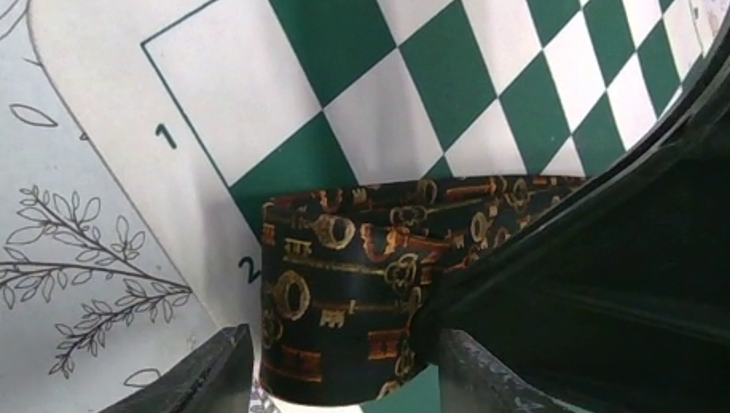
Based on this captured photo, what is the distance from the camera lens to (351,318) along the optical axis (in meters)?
0.149

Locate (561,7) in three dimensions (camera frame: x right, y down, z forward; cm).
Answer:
(7.7, -7.7, 27.5)

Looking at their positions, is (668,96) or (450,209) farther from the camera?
(668,96)

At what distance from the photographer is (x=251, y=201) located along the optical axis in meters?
0.168

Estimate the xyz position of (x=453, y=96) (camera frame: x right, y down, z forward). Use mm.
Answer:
(28, -35, 226)

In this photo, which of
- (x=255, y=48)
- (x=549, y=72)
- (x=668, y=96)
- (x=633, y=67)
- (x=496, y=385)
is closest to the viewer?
(x=496, y=385)

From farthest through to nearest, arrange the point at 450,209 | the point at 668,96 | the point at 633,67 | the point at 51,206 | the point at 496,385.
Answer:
the point at 668,96, the point at 633,67, the point at 450,209, the point at 51,206, the point at 496,385

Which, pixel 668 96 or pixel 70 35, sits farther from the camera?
pixel 668 96

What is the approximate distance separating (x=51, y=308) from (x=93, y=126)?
0.038 m

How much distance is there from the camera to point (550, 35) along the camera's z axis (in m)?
0.269

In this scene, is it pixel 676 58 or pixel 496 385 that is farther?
pixel 676 58

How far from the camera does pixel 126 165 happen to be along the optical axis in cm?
14.6

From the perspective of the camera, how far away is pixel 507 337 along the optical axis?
0.161 metres

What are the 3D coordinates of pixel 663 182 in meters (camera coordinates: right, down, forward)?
(0.062, -0.005, 0.143)

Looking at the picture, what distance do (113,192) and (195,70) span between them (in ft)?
0.112

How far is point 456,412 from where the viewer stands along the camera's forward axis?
0.124 m

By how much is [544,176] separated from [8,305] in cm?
18.6

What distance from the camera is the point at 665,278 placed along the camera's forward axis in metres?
0.146

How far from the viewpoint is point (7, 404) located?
12.7 centimetres

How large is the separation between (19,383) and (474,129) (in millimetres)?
158

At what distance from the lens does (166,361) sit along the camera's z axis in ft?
0.497

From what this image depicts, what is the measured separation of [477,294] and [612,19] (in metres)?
0.195

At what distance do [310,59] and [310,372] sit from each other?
0.269 feet
